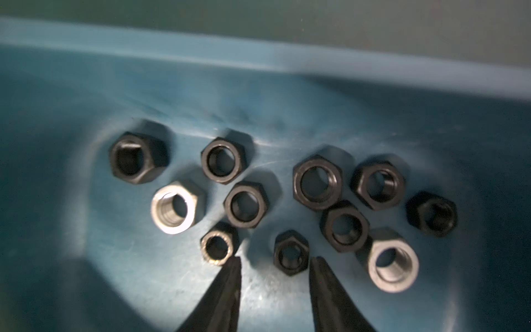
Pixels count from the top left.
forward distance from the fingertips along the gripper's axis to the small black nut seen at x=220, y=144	0.8 inches
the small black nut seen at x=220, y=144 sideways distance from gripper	Left by 1.0 inches
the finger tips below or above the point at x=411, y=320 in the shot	Above
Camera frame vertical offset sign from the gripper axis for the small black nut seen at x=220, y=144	Up
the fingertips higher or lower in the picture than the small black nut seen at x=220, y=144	Lower
